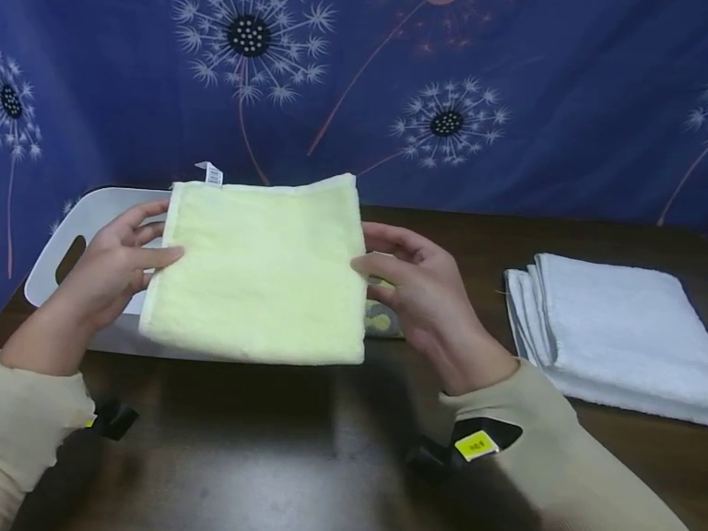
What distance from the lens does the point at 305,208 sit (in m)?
0.381

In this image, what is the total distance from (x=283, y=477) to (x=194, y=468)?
0.086m

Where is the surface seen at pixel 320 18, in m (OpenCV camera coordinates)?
(-0.036, -0.299, 0.457)

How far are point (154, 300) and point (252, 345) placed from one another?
8.4 cm

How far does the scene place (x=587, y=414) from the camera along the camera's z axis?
54.8 cm

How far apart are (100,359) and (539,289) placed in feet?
1.796

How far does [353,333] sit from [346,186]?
15.3 cm

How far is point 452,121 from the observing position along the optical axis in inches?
23.07

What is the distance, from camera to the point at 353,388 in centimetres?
48.6

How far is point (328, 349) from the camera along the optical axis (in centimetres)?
32.7

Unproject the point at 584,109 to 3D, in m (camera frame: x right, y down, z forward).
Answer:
(0.281, -0.215, 0.581)

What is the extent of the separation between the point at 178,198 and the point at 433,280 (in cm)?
22.1

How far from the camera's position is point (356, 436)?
0.451 meters

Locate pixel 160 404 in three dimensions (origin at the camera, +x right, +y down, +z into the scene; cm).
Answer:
(-20.6, 16.5, 43.6)

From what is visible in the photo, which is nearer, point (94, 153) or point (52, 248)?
point (52, 248)

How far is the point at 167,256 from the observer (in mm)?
318

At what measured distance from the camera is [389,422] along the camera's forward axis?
18.20 inches

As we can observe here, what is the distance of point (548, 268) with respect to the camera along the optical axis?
0.626 m

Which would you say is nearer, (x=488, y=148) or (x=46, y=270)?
(x=46, y=270)

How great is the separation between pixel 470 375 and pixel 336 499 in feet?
0.674
